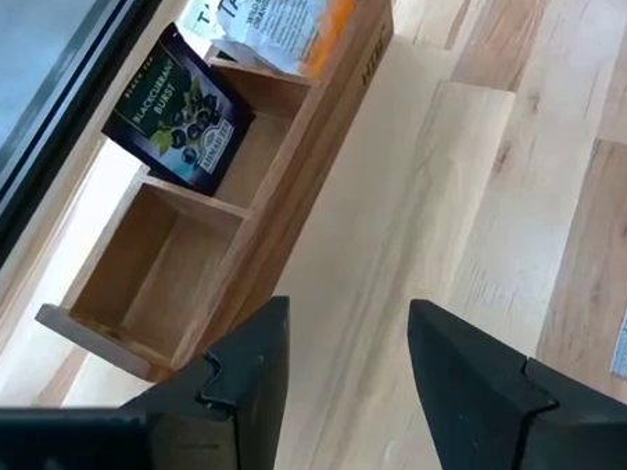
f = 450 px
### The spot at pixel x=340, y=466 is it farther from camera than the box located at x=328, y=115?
No.

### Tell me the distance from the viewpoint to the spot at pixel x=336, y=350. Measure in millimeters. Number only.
225

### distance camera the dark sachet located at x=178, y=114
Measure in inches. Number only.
9.2

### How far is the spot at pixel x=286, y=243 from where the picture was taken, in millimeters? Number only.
243

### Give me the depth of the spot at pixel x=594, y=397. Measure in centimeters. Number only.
6.1

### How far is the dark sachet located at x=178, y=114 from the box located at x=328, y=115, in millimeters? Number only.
78

